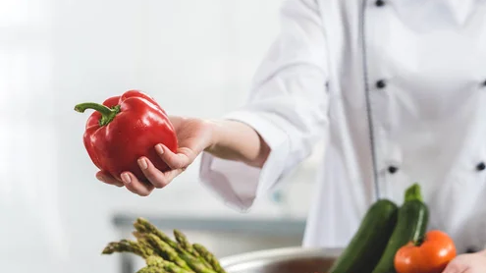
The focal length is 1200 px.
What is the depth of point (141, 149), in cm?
114.4
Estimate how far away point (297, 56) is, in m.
1.52
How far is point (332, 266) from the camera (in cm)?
140.6
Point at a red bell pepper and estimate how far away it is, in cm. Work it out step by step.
Position in the image: (127, 133)
Edge pixels: (84, 132), (175, 135)
Span in the image = √((175 − 84)² + (135 − 132)²) = 91 px
Actual span ≈ 8.7 cm
Distance = focal length × actual span ÷ span in the image = 1200 × 8.7 ÷ 91 = 114.7 cm
